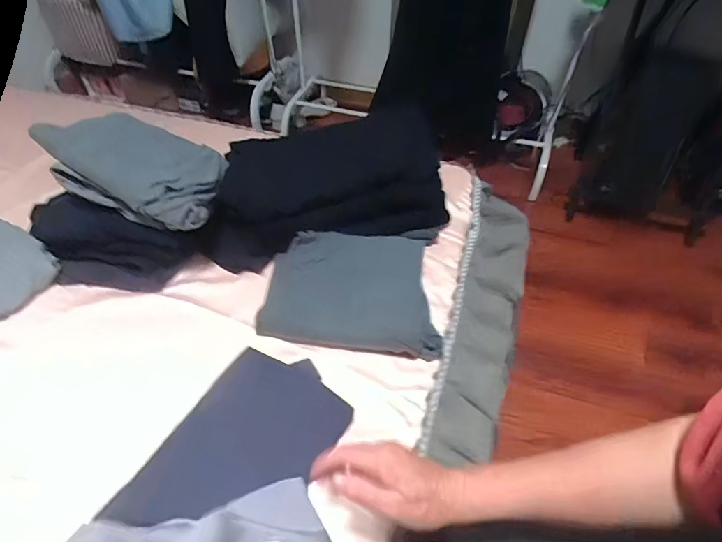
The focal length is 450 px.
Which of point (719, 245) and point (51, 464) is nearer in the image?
point (51, 464)

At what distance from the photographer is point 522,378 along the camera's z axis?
1114 mm

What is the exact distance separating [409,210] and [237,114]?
59.05 inches

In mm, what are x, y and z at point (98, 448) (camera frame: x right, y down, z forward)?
(-326, 219, 553)

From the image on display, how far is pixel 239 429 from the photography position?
73.5 cm

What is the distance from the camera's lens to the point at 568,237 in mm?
1509

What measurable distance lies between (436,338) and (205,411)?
1.286 ft

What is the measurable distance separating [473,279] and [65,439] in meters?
0.64

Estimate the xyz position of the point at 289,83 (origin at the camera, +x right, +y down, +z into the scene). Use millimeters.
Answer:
(-311, -815, 1939)

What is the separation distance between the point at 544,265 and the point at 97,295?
4.094 feet

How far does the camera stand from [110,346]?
2.119ft

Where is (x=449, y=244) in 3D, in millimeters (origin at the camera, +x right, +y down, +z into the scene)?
(158, -48, 799)

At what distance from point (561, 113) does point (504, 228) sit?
0.87 meters

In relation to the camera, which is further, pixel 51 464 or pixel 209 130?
pixel 209 130

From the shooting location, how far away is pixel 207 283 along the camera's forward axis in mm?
728

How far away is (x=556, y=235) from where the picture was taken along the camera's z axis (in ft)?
4.92

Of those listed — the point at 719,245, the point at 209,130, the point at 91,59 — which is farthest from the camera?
the point at 91,59

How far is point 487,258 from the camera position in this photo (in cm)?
85.1

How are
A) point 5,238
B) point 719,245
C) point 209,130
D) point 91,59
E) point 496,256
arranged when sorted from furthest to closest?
point 91,59, point 719,245, point 209,130, point 496,256, point 5,238

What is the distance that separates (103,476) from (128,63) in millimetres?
2005

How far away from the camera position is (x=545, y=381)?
3.670 feet

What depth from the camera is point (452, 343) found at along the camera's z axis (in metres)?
0.69
